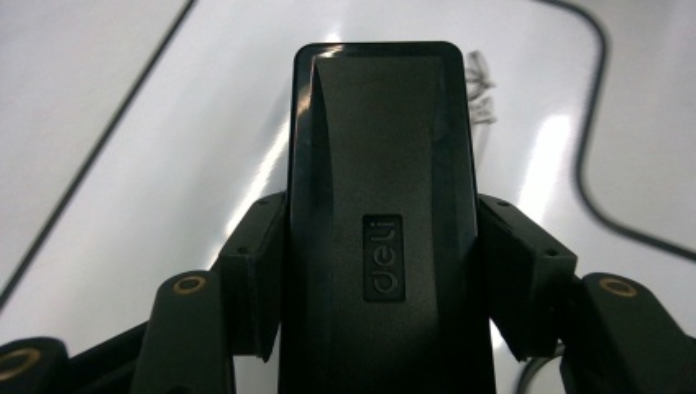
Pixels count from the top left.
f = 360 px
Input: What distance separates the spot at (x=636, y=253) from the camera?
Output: 0.114 m
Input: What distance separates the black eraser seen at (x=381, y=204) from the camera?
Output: 0.081 m
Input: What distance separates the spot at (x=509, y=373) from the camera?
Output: 0.105 m
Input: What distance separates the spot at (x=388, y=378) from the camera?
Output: 0.071 m
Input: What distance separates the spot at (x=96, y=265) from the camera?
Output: 0.119 m
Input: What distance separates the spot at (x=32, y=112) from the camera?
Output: 0.138 m
